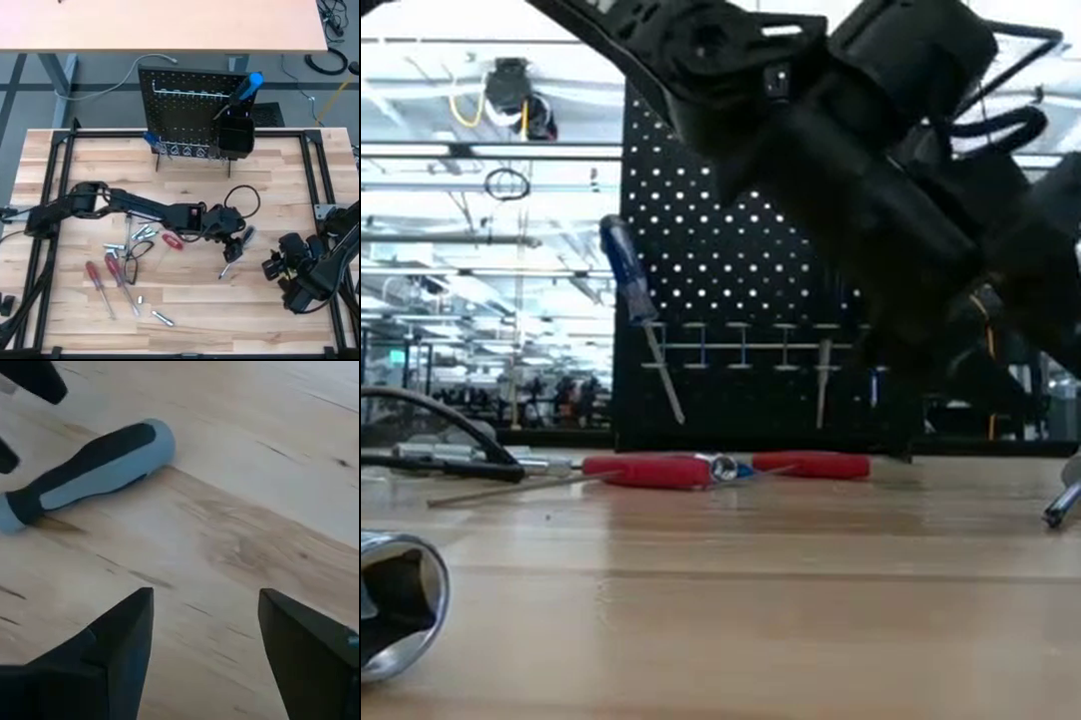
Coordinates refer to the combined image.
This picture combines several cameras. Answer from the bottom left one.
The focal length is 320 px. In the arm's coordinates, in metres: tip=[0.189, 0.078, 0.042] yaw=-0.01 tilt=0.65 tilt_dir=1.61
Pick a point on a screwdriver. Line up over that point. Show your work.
Screwdriver: pixel (81, 469)
Spot straight below the gripper: (202, 610)
Error right in the picture ≈ -0.060 m
Error up in the picture ≈ 0.066 m
Picture right, in the arm's axes = (cos(yaw), sin(yaw)) = (cos(-0.01), sin(-0.01)) = (1.000, -0.010)
Picture up, in the arm's axes = (-sin(yaw), cos(yaw)) = (0.010, 1.000)
Move = error right · picture right + error up · picture up = -0.060 · (1.000, -0.010) + 0.066 · (0.010, 1.000) = (-0.059, 0.067) m
Target = tip + move = (0.189, 0.078) + (-0.059, 0.067) = (0.130, 0.145) m
Length of the move = √((-0.059)² + 0.067²) = 0.089 m
Lined up already (within 0.02 m)? 0.089 ≥ 0.02, so no
